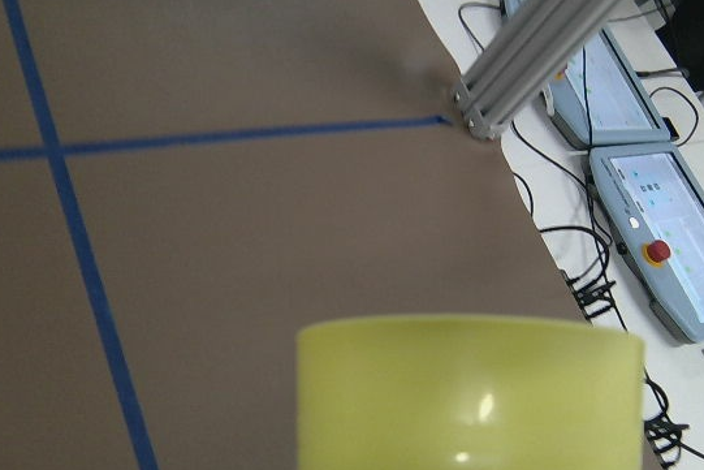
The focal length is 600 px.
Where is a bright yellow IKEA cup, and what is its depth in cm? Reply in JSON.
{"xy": [471, 443], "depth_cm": 11.1}
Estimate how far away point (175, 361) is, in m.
0.384
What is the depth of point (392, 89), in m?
0.590
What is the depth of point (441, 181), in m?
0.565
